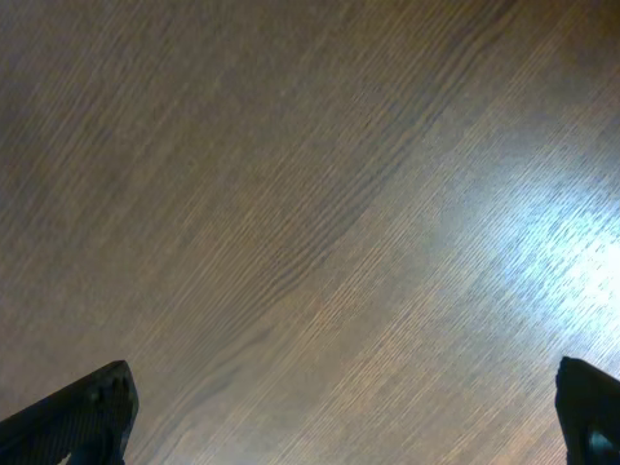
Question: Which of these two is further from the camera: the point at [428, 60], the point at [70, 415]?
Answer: The point at [428, 60].

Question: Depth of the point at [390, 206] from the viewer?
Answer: 29.4 cm.

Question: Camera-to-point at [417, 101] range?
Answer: 27.9 cm.

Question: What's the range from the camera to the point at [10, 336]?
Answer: 32.1 cm.

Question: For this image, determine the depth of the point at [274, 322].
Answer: 31.4 cm.

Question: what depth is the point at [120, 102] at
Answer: 28.5 cm.

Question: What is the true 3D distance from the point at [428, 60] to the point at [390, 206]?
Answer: 10.1 cm.

